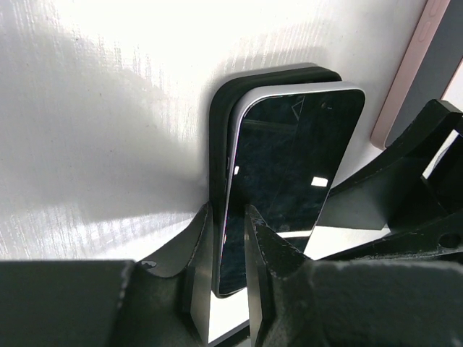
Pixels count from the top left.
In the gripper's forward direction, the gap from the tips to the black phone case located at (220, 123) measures 12 mm.
